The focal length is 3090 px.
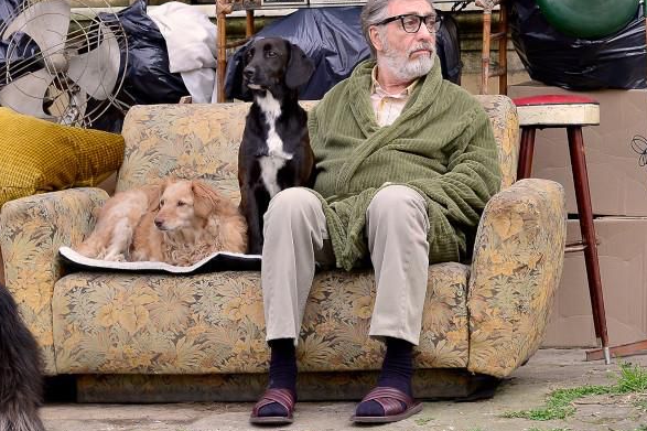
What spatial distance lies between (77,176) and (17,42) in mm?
1979

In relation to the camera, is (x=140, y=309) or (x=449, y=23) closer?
(x=140, y=309)

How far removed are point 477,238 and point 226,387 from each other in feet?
3.57

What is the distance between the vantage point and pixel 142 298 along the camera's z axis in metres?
9.71

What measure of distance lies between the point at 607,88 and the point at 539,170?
1.48 feet

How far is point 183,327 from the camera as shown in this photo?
9.67 meters

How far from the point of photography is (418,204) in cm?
932

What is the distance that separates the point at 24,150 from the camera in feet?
34.9

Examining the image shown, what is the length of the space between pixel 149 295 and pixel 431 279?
3.03 ft

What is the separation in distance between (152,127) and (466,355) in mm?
2428

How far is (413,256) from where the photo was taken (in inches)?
361

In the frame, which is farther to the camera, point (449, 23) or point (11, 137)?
point (449, 23)

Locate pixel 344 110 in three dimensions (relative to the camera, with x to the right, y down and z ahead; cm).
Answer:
(7, -36, 1060)

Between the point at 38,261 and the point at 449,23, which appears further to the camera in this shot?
the point at 449,23

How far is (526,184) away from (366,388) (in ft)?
2.71

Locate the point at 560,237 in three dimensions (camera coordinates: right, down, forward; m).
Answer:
(0.75, 0.07, 9.83)

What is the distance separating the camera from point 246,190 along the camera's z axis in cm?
1031

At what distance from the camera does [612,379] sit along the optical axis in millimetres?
10252

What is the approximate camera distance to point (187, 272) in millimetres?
9737

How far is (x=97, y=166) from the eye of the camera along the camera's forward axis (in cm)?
1128

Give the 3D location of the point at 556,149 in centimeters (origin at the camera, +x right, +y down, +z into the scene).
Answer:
(91, -26, 1203)
